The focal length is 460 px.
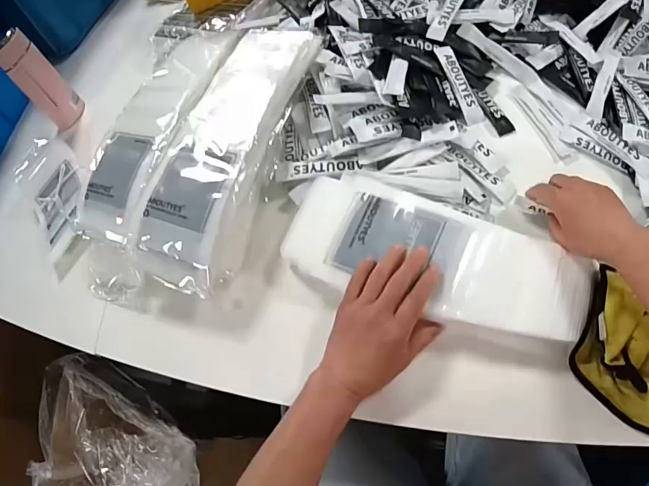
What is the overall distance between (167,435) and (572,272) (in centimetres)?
61.0

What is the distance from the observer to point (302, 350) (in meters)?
0.474

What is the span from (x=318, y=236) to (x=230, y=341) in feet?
0.513

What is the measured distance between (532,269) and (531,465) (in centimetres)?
23.9

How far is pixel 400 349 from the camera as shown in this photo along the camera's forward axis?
41.4 cm

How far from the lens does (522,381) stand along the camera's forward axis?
1.344ft

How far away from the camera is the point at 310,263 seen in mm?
481

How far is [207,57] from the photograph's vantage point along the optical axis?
1.983 feet

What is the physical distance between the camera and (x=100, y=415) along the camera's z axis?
794 millimetres

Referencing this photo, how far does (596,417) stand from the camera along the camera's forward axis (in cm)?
37.5

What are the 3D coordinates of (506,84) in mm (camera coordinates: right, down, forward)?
(232, -218, 553)

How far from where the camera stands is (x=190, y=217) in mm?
485

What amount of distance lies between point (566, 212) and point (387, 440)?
0.404 metres

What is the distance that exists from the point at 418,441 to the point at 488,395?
225mm

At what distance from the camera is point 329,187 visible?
1.658ft

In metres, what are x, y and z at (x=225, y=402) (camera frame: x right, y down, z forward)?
(-0.212, 0.309, 0.870)

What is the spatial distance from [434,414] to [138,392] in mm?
507

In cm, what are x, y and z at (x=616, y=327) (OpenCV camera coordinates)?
(28.2, 8.3, 37.4)
